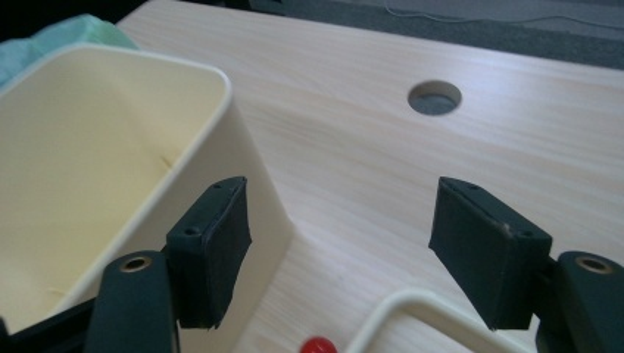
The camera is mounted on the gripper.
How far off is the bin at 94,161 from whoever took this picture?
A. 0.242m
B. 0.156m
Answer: A.
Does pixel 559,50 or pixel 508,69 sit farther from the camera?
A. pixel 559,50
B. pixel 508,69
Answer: A.
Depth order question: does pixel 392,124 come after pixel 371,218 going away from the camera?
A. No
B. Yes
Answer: B.
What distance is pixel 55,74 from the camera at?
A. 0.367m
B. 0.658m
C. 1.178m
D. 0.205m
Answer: D.
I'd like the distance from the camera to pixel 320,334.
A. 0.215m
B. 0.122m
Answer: A.
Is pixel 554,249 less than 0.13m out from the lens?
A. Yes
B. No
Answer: B.
